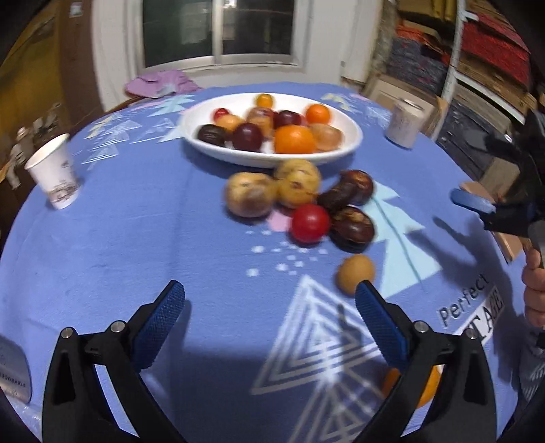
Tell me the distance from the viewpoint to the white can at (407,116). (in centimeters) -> 27.7 cm
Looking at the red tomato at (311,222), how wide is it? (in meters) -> 0.030 m
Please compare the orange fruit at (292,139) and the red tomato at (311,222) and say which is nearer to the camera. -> the red tomato
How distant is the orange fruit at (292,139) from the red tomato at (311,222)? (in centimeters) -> 9.3 cm
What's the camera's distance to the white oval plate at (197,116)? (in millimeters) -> 281 mm
